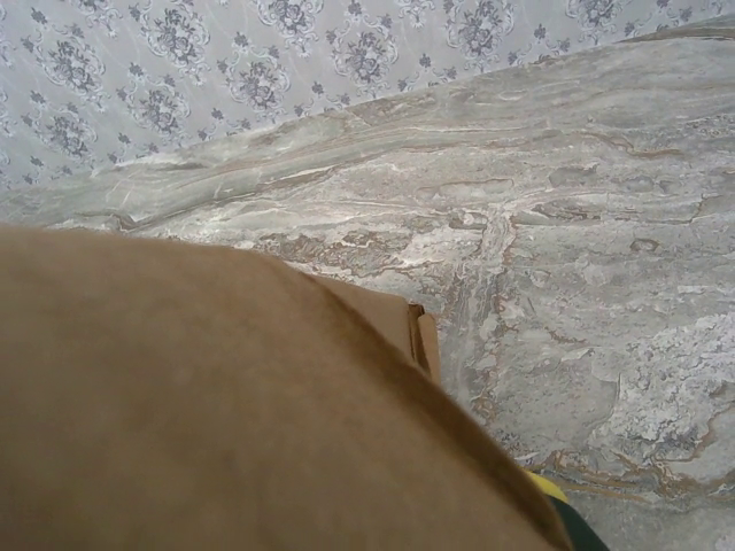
By how much does the camera's distance to pixel column 626, row 109 exceed its distance to pixel column 659, row 237? Give it in cm. -> 9.1
By how much does the camera's distance to pixel column 381, row 53 exceed its distance to pixel column 551, row 268? Give it in cm. -> 19.3
Need the farther of pixel column 43, row 32 and pixel column 569, row 443 from the camera. -> pixel column 43, row 32
How far is pixel column 447, row 122 from me, looking through this camera? Give it in cm. -> 39.6
Between pixel column 569, row 443 and pixel column 659, row 237, what's the distance? Give it in cm. -> 14.0
Compute the norm of the vector from pixel column 43, row 32 to pixel column 381, row 53. Give it in cm. -> 32.8
